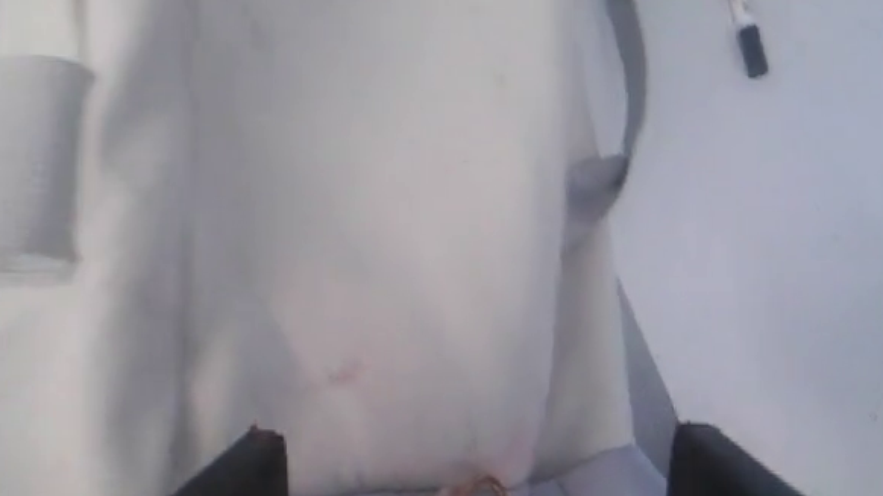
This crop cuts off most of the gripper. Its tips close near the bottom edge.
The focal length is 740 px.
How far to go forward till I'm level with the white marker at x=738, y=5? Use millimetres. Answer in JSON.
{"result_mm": 405}
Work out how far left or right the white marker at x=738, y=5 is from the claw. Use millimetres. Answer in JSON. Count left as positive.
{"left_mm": -170}
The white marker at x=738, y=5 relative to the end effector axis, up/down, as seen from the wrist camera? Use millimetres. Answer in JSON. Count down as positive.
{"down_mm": -64}
